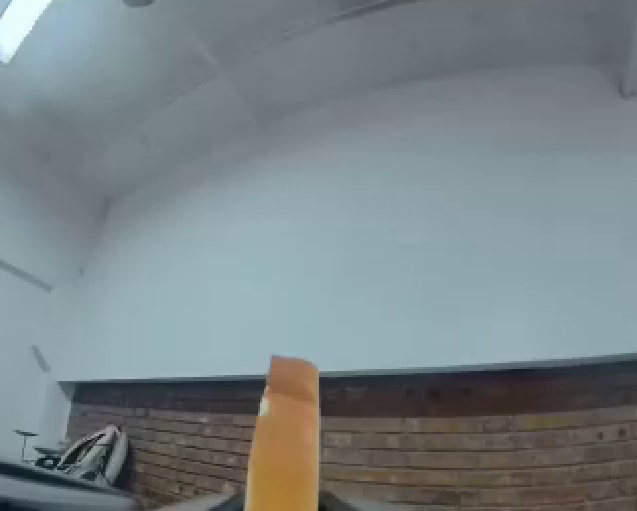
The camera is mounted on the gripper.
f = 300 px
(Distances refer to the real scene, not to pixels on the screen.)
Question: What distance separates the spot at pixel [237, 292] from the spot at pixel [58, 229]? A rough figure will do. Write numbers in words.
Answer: One hundred ninety-two centimetres

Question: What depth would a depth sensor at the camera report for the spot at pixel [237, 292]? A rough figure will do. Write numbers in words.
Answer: One hundred twenty-seven centimetres

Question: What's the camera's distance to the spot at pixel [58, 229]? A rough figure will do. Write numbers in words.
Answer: One hundred ninety-nine centimetres

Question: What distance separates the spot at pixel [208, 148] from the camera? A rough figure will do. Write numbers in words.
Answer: Two hundred fifteen centimetres

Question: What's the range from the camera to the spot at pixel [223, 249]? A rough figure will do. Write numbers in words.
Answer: One hundred forty-six centimetres

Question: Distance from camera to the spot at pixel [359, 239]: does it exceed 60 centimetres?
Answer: Yep

